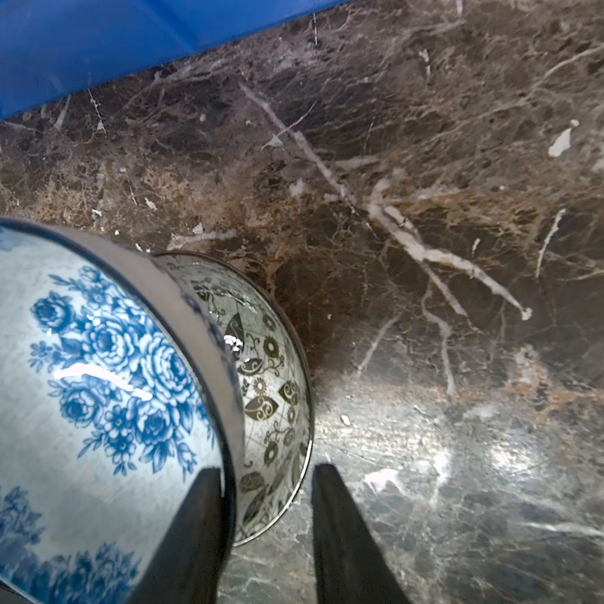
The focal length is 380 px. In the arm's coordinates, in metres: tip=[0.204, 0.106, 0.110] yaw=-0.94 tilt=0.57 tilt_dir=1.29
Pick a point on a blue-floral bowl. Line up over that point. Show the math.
Blue-floral bowl: at (57, 393)
Where the gripper would land: (340, 373)
Offset right in the picture ~ -0.090 m
Offset up in the picture ~ 0.007 m (as if seen from straight overhead; perspective puts the point's pixel below the landing spot)
Picture right, in the arm's axes = (cos(yaw), sin(yaw)) = (cos(-0.94), sin(-0.94)) = (0.590, -0.808)
Picture up, in the arm's axes = (-sin(yaw), cos(yaw)) = (0.808, 0.590)
Move = offset right * picture right + offset up * picture up = -0.090 * (0.590, -0.808) + 0.007 * (0.808, 0.590) = (-0.047, 0.077) m
New position = tip + move = (0.204, 0.106) + (-0.047, 0.077) = (0.157, 0.183) m
Length of the move = sqrt((-0.047)**2 + 0.077**2) = 0.090 m
Lined up before the move (within 0.02 m)? 0.090 >= 0.02, so no
